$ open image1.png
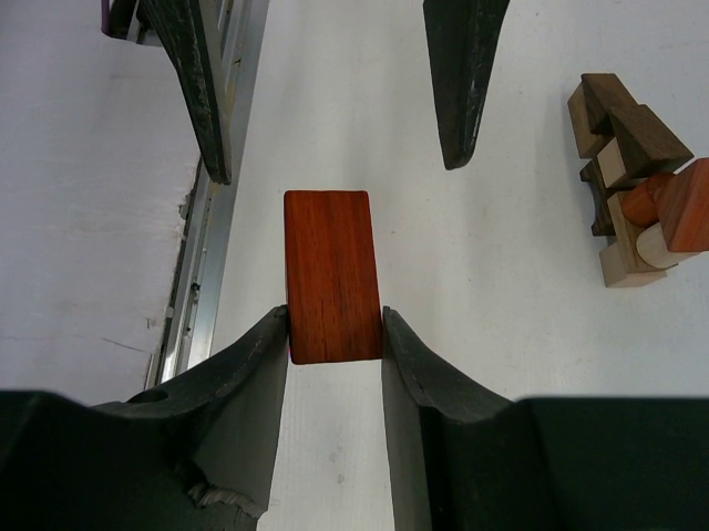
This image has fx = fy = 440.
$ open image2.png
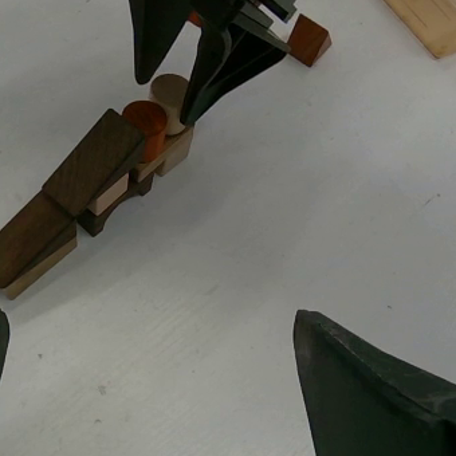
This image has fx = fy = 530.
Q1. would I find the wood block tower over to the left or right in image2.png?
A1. left

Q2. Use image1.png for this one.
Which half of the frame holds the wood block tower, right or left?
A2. right

